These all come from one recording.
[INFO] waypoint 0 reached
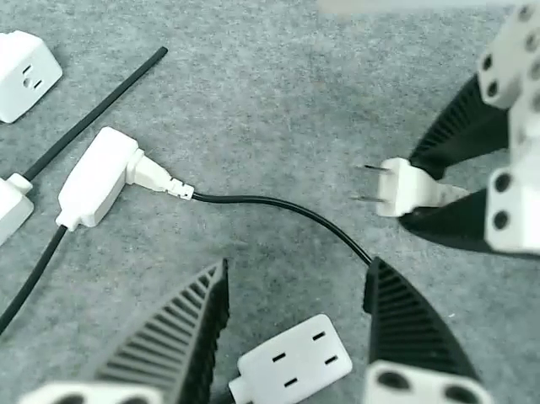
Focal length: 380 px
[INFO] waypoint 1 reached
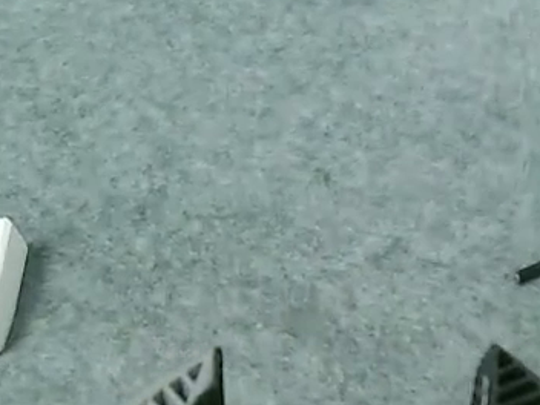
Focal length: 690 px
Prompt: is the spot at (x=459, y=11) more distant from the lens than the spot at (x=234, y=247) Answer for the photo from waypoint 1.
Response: yes

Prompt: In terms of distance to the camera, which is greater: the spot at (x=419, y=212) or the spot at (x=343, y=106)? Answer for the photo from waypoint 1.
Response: the spot at (x=343, y=106)

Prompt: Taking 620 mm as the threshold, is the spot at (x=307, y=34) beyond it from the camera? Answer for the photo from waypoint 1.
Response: no

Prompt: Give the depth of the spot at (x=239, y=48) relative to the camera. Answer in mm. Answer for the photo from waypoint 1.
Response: 366 mm

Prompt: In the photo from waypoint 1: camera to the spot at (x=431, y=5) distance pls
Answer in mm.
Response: 386 mm

